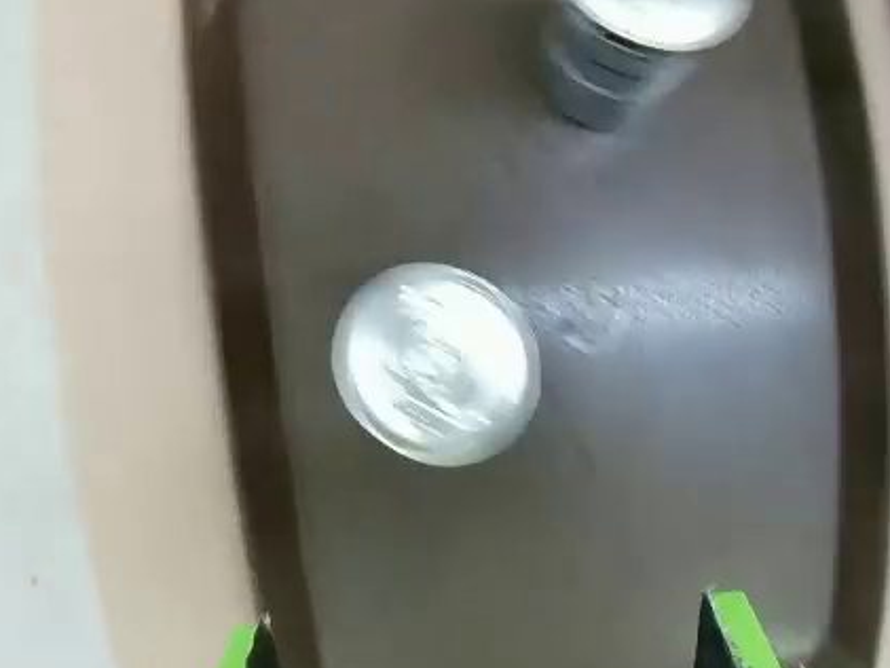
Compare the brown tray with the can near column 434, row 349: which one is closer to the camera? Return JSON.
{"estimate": "can"}
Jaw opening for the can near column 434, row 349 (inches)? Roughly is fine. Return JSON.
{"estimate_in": 2}
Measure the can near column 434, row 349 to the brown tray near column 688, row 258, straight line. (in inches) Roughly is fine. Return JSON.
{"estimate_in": 6}
